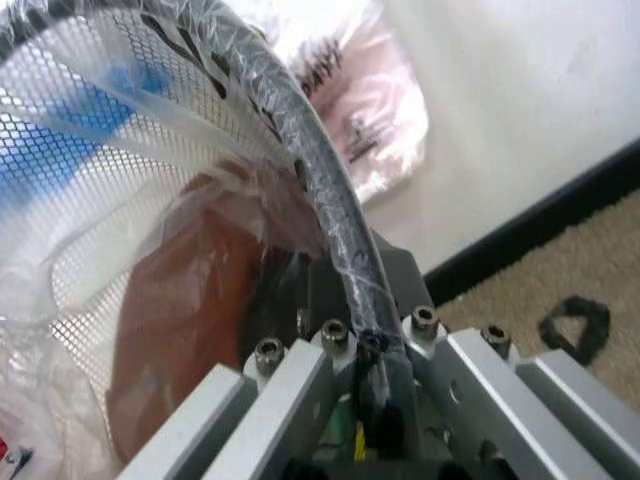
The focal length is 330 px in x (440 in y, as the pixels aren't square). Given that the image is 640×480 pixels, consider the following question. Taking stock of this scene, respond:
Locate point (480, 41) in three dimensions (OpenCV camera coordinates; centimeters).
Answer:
(17.5, -16.1, 34.4)

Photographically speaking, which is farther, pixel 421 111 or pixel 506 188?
pixel 506 188

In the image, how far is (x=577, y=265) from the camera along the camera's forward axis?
1.264ft

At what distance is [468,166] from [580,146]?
124 millimetres

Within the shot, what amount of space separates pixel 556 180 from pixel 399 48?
0.806 feet

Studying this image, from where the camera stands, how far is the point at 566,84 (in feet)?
1.158

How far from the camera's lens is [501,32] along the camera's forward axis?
33.9 cm

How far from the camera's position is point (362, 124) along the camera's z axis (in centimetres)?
33.8

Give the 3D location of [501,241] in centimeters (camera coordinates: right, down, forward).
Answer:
(24.4, -0.1, 42.9)

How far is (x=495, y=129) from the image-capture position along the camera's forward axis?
37.8 centimetres

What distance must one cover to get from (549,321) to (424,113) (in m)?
0.240

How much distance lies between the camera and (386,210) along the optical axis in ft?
1.415

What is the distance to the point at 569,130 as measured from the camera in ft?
1.215

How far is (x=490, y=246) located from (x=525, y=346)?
106mm

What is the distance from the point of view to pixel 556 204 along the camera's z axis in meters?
0.402

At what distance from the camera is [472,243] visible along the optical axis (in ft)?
1.430

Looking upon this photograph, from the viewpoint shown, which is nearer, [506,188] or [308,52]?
[308,52]

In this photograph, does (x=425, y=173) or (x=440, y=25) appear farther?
(x=425, y=173)

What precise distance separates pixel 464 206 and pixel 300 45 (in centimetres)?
25.4

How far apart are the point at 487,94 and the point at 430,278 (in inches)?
7.61

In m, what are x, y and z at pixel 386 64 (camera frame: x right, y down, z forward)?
(0.066, -0.128, 0.310)
